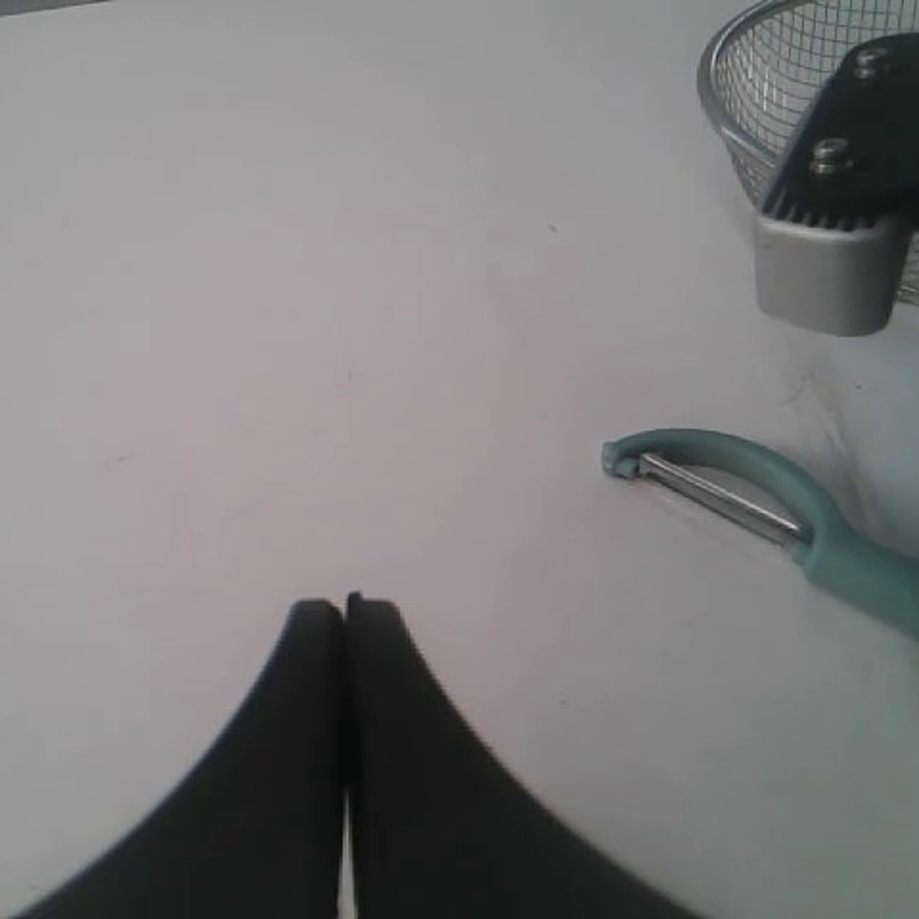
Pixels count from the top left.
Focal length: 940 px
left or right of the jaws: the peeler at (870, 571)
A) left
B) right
B)

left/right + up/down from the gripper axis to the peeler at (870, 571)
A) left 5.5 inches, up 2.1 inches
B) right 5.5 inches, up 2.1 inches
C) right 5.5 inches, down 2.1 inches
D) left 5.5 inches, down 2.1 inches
C)

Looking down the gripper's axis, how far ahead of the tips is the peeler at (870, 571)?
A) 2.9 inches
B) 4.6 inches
B)

